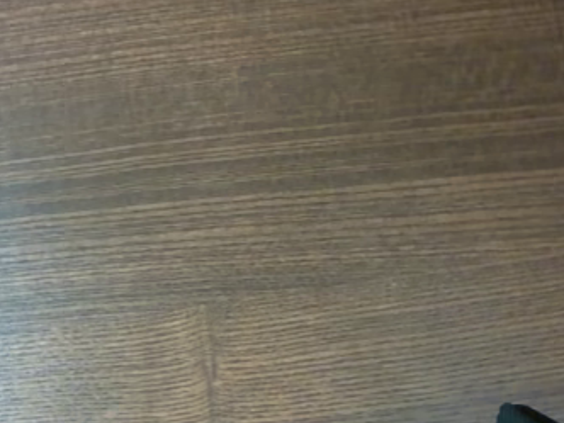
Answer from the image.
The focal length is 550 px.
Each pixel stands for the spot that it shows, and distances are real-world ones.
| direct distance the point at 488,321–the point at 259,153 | 5 in |
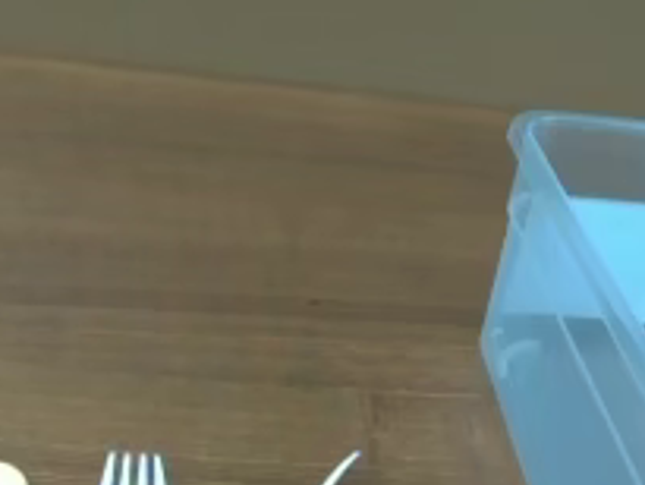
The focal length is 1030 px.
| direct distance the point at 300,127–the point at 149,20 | 4 in |
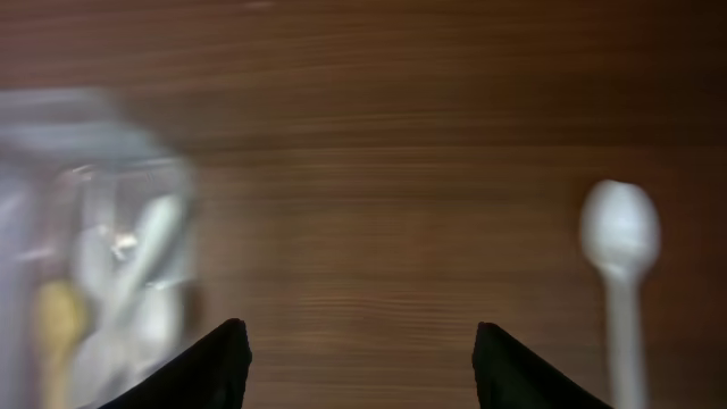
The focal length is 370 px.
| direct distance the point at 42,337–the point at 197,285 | 5 in |
